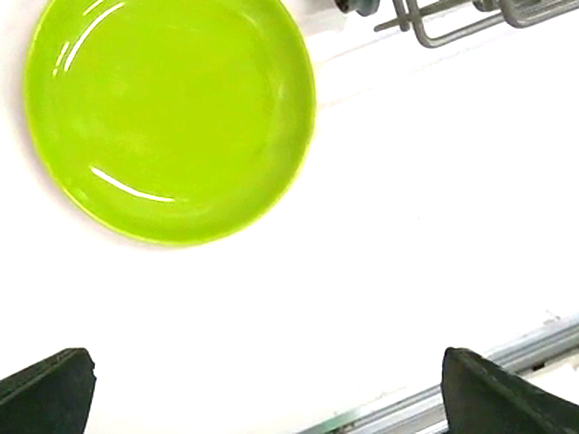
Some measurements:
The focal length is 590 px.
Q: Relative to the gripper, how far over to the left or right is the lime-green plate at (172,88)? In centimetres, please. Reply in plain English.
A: Estimate: 5.5 centimetres to the left.
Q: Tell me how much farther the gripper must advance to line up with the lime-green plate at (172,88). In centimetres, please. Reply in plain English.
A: Roughly 21.0 centimetres ahead of the tips.
